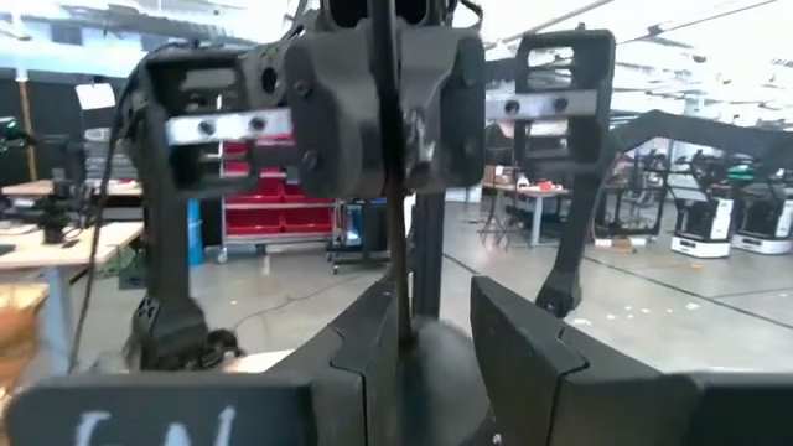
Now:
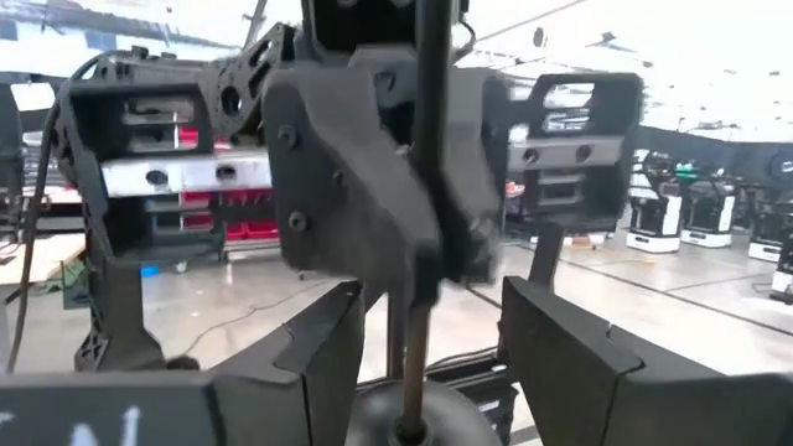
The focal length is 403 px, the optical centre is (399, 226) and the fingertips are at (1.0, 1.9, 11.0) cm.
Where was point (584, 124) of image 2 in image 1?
[568, 83]
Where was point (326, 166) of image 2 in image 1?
[329, 112]
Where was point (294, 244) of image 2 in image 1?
[309, 179]
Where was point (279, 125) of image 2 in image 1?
[295, 80]
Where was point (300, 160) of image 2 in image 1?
[311, 108]
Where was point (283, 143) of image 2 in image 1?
[298, 95]
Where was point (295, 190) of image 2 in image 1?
[307, 132]
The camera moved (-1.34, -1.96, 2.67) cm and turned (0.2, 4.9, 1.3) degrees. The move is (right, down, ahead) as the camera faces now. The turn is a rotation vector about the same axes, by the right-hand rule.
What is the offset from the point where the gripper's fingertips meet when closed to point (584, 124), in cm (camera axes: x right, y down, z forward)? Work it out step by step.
Match in image 1: (568, 83)
Lens distortion: small
With the camera's turn undone = (568, 83) rotated by (-0.2, -4.9, -1.3) degrees = (525, 86)
Shift in x = 525 − 584 = -59 px
Pixels from centre = 525 − 399 = 126 px
Depth = (focal length × move right − pixels from centre × move ahead) / shift = (403 × (-1.34) − 126 × 2.67) / (-59) = (-540.02 − 336.42) / (-59) = -876.44 / (-59) = 14.9 cm
Right of the camera = (x − centre x) × depth / focal length = (584 − 399) × 14.9 / 403 = 6.8 cm
Down from the camera = (y − centre y) × depth / focal length = (124 − 226) × 14.9 / 403 = -3.8 cm
Offset = (right, down, depth) − fingertips = (6.8, -3.8, 14.9) − (1.0, 1.9, 11.0) = (5.8, -5.7, 3.9) cm
If I closed now, would that point be between the fingertips? no
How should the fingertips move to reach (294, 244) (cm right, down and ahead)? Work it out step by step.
Match in image 1: (309, 179)
Lens distortion: small
With the camera's turn undone = (309, 179) rotated by (-0.2, -4.9, -1.3) degrees = (271, 182)
Shift in y = 182 − 244 = -62 px
Pixels from centre = 182 − 226 = -44 px
Depth = (focal length × move down − pixels from centre × move ahead) / shift = (403 × (-1.96) − (-44) × 2.67) / (-62) = (-789.88 − (-117.48)) / (-62) = -672.4 / (-62) = 10.8 cm
Right of the camera = (x − centre x) × depth / focal length = (294 − 399) × 10.8 / 403 = -2.8 cm
Down from the camera = (y − centre y) × depth / focal length = (244 − 226) × 10.8 / 403 = 0.5 cm
Offset = (right, down, depth) − fingertips = (-2.8, 0.5, 10.8) − (1.0, 1.9, 11.0) = (-3.8, -1.4, -0.2) cm
If I closed now, would that point be between the fingertips? maybe
